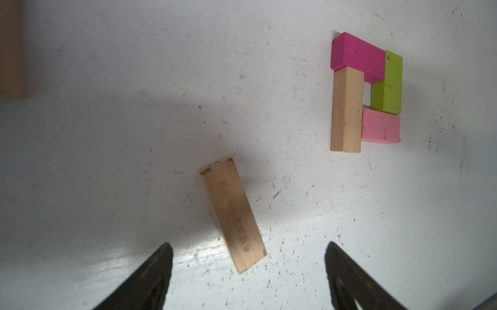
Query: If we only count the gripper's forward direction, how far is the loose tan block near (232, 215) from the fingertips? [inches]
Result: 1.0 in.
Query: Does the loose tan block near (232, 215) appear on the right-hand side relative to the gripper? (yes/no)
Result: No.
